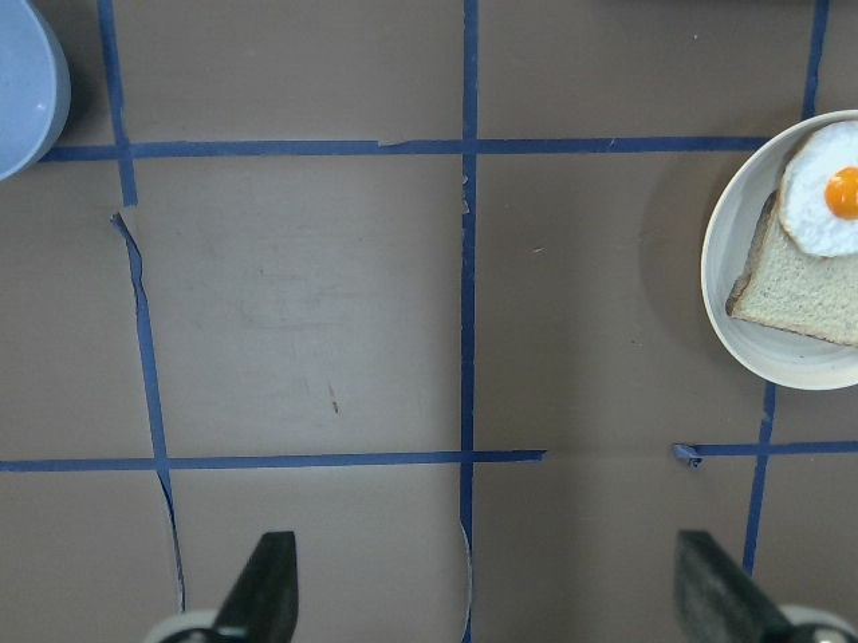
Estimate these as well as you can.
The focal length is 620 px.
required end effector move to reach the fried egg at [818, 208] (centimetres; use signs: + is right and up and forward): (25.0, 10.6, 28.1)
the plate at [794, 361] left/right of gripper: right
Cam view up-or-down from the gripper axis for the bread at [787, 288]: up
